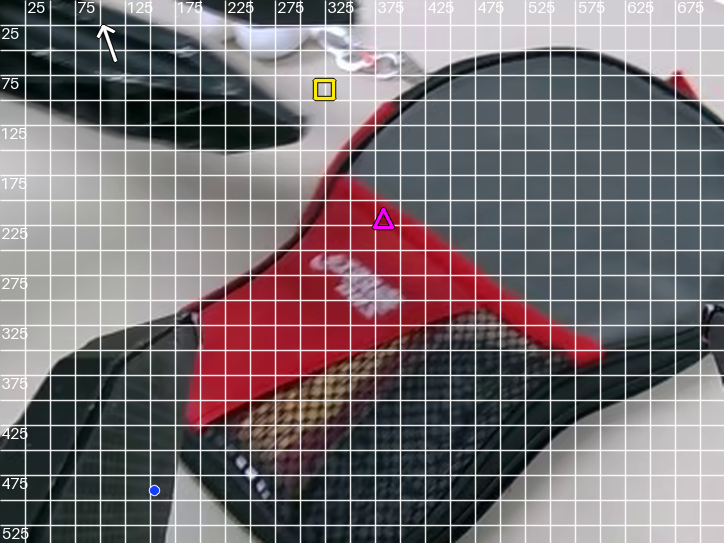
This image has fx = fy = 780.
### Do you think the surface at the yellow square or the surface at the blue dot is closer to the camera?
It's the surface at the blue dot.

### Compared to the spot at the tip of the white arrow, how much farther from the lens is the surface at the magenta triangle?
Depth difference is 14.7 centimeters.

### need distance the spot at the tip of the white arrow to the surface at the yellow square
It comes to 22.0 centimeters.

